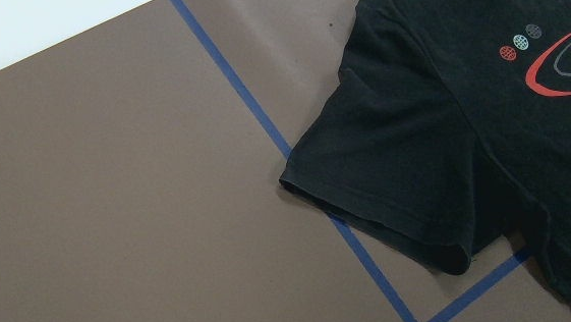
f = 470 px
the sleeve at pixel (391, 160) how wide
In centimetres, please. Reply in plain English.
I'd estimate 17.4 cm.

